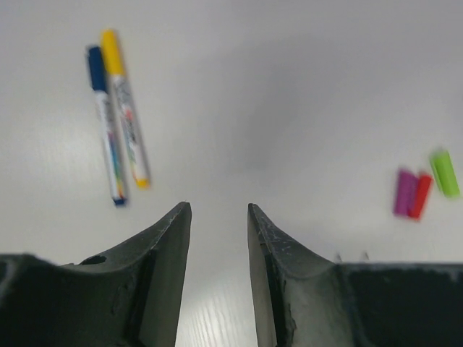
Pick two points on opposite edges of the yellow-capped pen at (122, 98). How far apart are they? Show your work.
True span ≈ 14.5 cm
Opposite edges: (105, 30), (145, 188)
Span in the image = √((145 − 105)² + (188 − 30)²) = 163 px
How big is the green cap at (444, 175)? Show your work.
True span ≈ 4.2 cm
Opposite edges: (437, 151), (451, 196)
Span in the image = √((451 − 437)² + (196 − 151)²) = 47 px
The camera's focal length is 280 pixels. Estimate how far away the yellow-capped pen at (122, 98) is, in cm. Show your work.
Depth = focal length × true span / span in the image = 280 × 14.5 / 163 = 24.9 cm
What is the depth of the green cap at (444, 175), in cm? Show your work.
Depth = focal length × true span / span in the image = 280 × 4.2 / 47 = 25.0 cm
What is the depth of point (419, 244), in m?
0.250
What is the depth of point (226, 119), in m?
0.253
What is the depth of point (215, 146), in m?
0.251
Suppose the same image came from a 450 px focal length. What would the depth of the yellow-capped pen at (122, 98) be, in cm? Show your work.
Depth = focal length × true span / span in the image = 450 × 14.5 / 163 = 40.0 cm
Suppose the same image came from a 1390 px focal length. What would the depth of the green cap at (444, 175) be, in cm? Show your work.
Depth = focal length × true span / span in the image = 1390 × 4.2 / 47 = 124.2 cm
